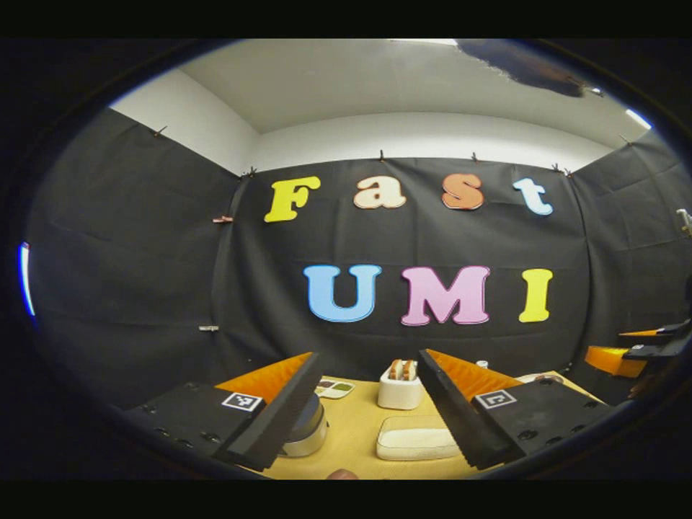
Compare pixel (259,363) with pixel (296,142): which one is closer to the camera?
pixel (259,363)
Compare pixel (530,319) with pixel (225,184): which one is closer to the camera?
pixel (530,319)
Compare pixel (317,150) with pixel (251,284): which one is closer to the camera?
pixel (251,284)
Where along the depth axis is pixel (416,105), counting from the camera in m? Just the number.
1.071
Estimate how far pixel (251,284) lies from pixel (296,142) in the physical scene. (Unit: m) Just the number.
1.089
